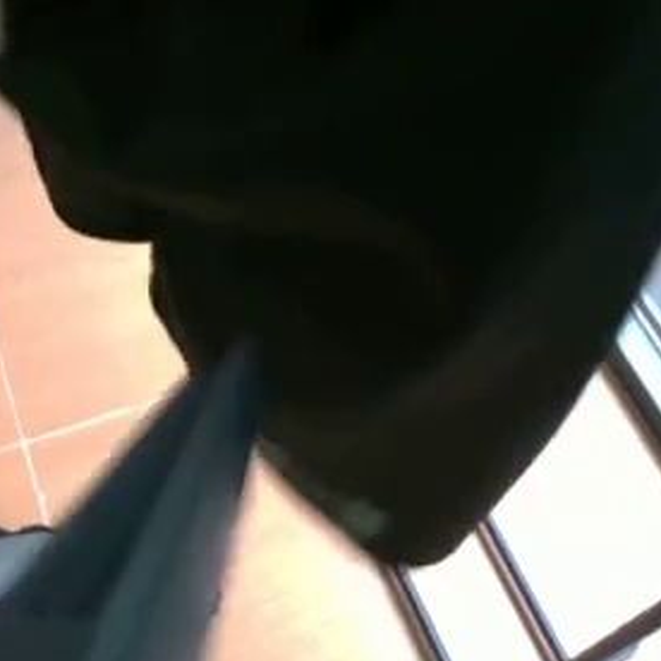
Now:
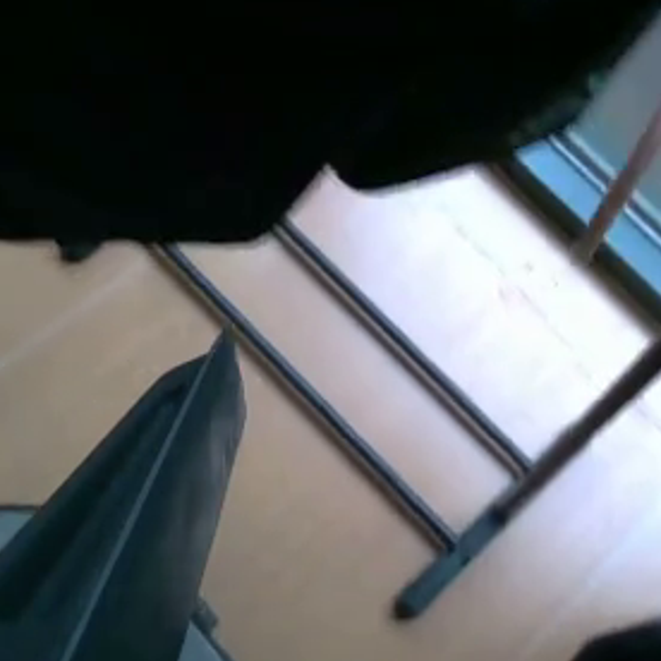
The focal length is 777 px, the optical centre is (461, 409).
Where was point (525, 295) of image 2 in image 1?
[610, 495]
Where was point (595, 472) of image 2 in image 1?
out of view
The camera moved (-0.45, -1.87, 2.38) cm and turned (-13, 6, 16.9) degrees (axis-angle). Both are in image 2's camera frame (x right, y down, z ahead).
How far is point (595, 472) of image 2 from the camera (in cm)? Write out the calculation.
Match in image 1: out of view, so can't triangulate
Estimated depth ≈ 114.6 cm
